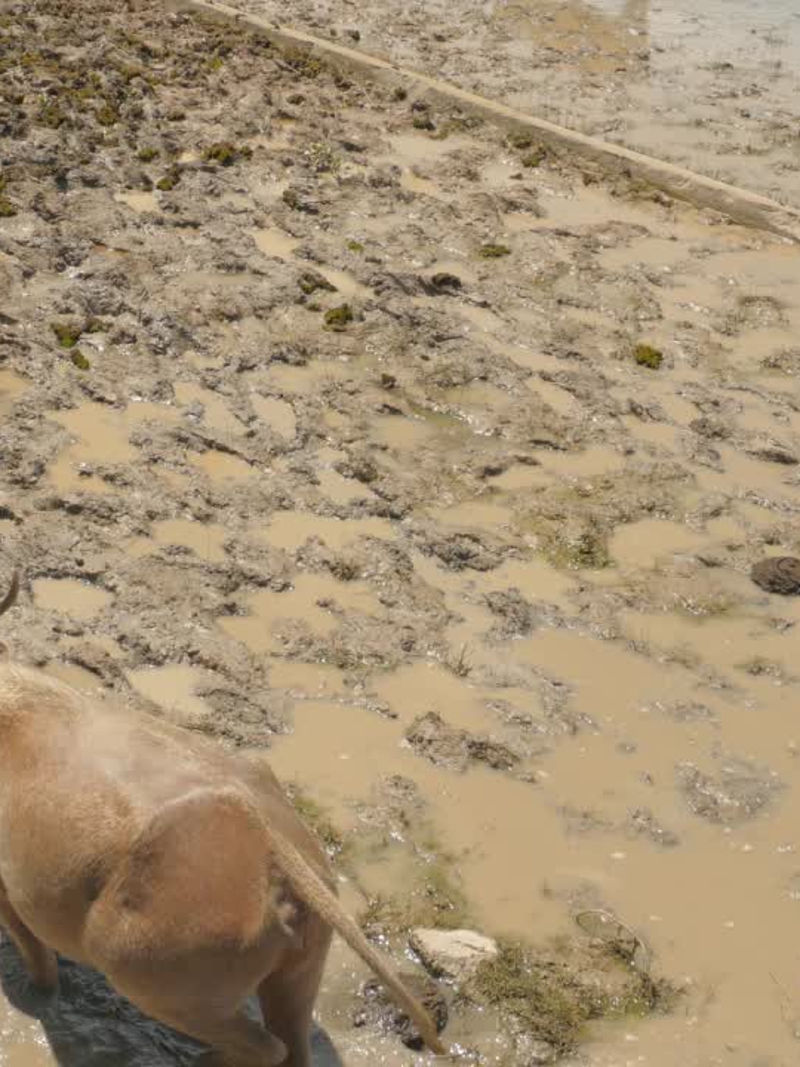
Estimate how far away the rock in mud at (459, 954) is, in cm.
612.3
